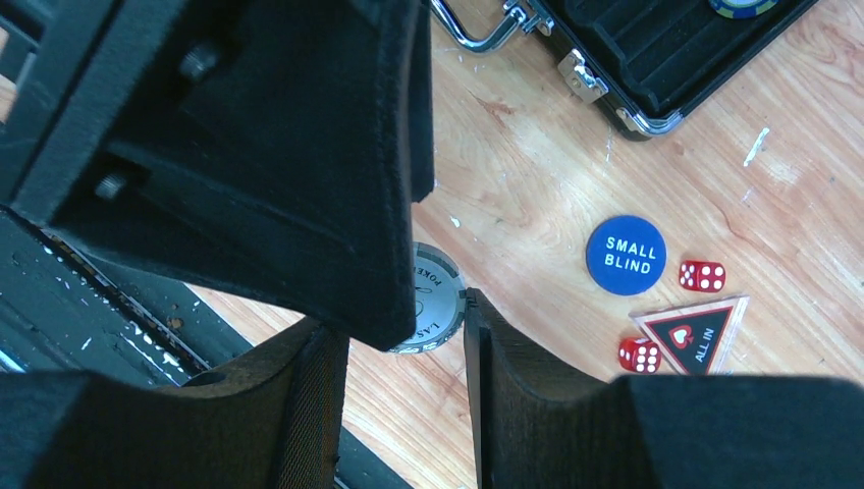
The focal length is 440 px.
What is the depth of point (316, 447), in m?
0.09
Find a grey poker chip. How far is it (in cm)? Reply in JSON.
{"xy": [438, 307], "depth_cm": 14.6}
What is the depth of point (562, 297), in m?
0.26
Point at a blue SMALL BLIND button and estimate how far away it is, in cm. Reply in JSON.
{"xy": [626, 255], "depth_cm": 26.0}
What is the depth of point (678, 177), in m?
0.26
